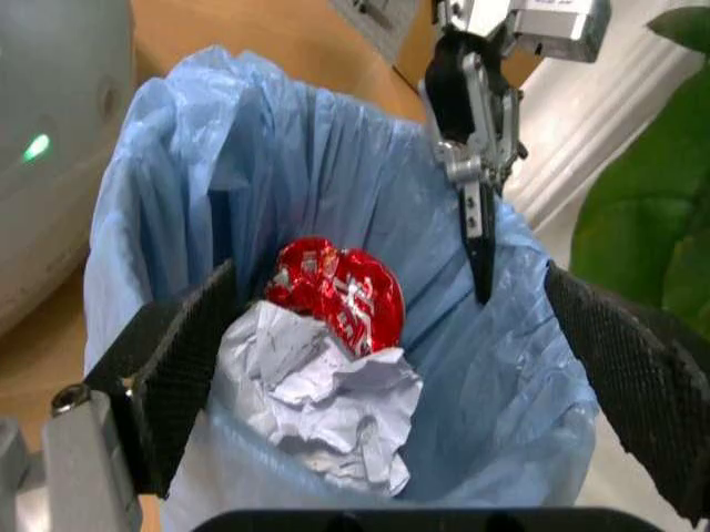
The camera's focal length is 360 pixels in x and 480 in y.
- Estimate, in the real 3D scene, the distance from the spot at [326, 164] to the spot at [494, 94].
- Approximately 124 millimeters
- which one is more distant the spot at [629, 87] or the spot at [494, 94]
- The spot at [629, 87]
- Give the depth of the spot at [568, 131] relative to the camera.
- Approximately 670 millimeters
- Hey, which is nearer the camera, the spot at [294, 200] or the spot at [128, 234]?
- The spot at [128, 234]
- Judge whether the spot at [326, 164] lies more than 210 millimeters away from the camera.
- Yes
- How far off is the spot at [311, 277] from whoever took this picture?
- Approximately 270 millimeters
- how far is it the spot at [568, 131] to the spot at [311, 277]
- Approximately 631 millimeters
